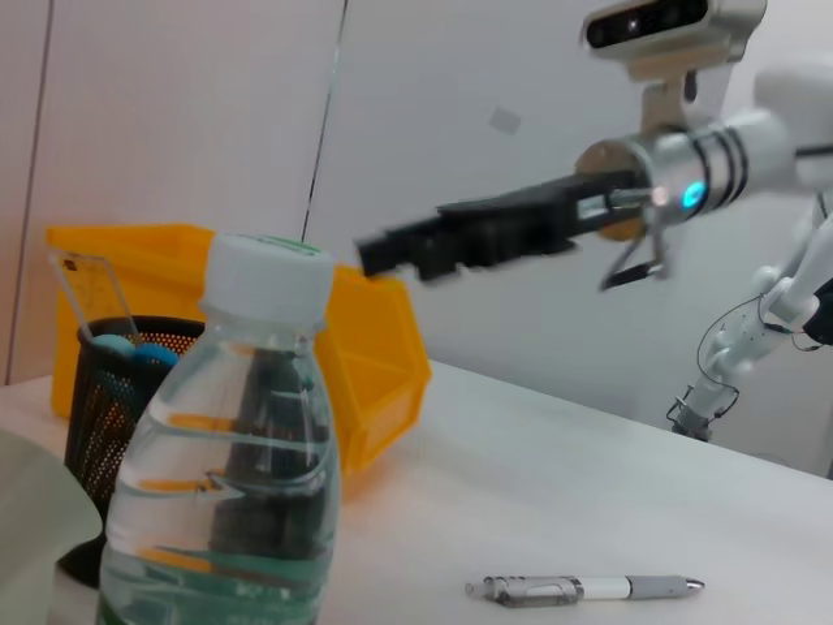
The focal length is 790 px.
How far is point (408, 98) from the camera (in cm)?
83.3
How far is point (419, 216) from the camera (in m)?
0.853
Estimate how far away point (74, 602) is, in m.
0.328
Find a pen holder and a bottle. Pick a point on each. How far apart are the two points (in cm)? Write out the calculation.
Pen holder: at (117, 384), depth ≈ 32.4 cm
Bottle: at (224, 508), depth ≈ 19.3 cm
Offset in the image plane ≈ 7.6 cm
Depth offset = 32.4 - 19.3 = 13.1 cm
Straight-line distance = √(offset in the image plane² + depth offset²) = √(7.6² + 13.1²) = 15.1 cm
